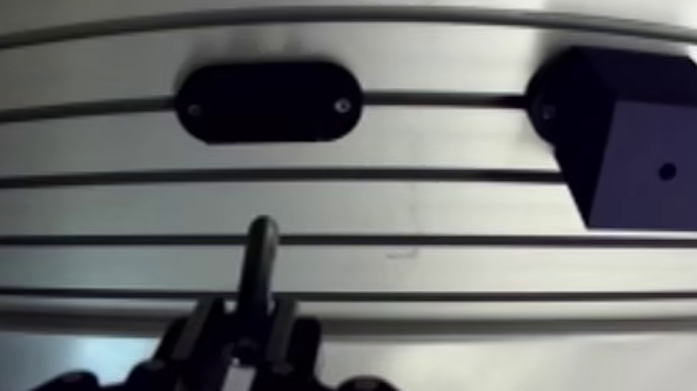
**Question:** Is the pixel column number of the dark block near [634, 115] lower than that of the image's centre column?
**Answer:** no

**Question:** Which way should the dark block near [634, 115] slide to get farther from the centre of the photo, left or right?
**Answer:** right

